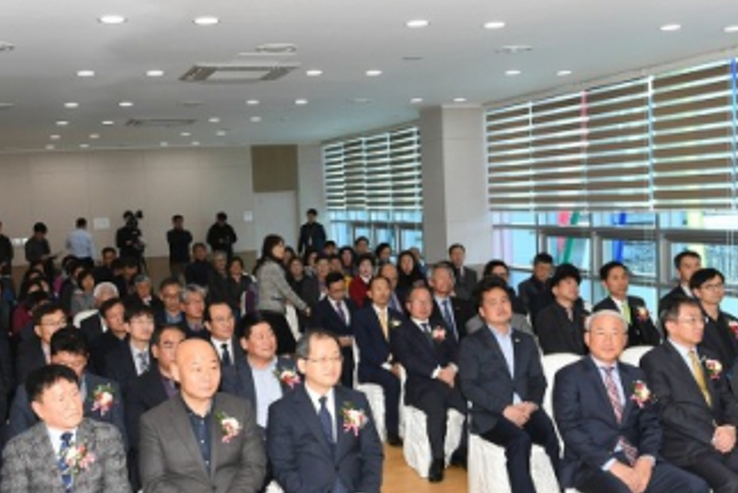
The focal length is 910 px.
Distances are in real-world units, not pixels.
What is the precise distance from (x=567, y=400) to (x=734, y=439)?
3.10ft

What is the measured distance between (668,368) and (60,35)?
4.79 meters

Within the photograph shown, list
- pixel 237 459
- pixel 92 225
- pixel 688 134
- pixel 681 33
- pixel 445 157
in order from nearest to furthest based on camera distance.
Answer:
pixel 237 459, pixel 681 33, pixel 688 134, pixel 445 157, pixel 92 225

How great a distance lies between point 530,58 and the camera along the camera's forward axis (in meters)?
9.10

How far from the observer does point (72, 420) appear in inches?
147

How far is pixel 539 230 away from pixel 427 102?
7.68ft

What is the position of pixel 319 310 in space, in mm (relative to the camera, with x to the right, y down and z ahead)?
(-453, 589, 8305)

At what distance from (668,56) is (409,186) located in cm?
758

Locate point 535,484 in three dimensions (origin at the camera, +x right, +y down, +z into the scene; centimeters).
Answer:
(101, 146, 556)

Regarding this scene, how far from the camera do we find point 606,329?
4702mm

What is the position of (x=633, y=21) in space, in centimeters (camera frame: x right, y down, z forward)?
(206, -174, 732)

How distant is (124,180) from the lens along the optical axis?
68.5 ft

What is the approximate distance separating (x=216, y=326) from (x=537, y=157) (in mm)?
7355

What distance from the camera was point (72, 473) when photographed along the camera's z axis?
3.68m

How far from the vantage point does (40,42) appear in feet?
22.8

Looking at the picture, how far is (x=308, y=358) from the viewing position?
4248 mm

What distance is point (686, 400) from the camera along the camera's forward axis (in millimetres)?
4850

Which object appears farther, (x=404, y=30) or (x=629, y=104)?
(x=629, y=104)

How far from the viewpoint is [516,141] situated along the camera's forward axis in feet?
42.2

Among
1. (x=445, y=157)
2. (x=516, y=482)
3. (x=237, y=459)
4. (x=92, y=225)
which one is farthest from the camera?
(x=92, y=225)

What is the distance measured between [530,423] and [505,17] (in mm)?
3042

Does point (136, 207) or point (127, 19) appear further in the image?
point (136, 207)

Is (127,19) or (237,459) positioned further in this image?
(127,19)
